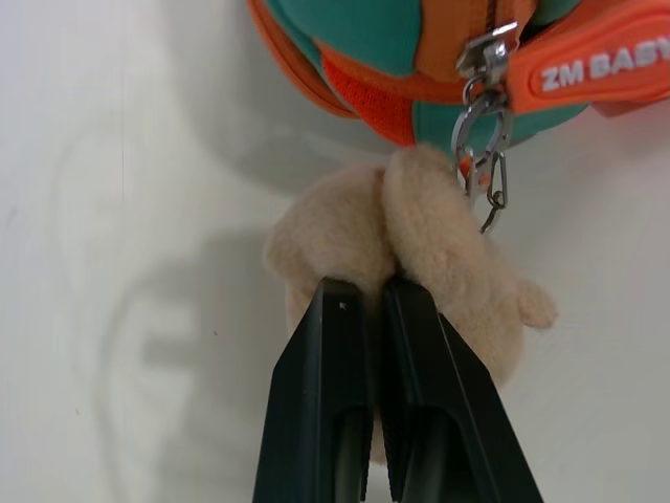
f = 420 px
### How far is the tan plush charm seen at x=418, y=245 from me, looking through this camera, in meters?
about 0.083 m

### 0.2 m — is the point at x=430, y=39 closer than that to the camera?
yes

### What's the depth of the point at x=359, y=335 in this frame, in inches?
about 2.7 in

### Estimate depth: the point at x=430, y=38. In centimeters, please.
about 9.4 cm

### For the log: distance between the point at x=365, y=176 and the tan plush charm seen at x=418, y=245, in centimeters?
about 2.0 cm

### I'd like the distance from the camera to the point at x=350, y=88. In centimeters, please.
about 13.9 cm

